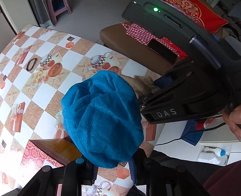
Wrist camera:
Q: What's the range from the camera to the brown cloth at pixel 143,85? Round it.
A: 0.16 m.
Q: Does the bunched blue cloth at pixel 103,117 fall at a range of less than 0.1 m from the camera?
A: Yes.
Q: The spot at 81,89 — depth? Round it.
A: 0.08 m.
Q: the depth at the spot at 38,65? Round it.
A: 0.29 m.
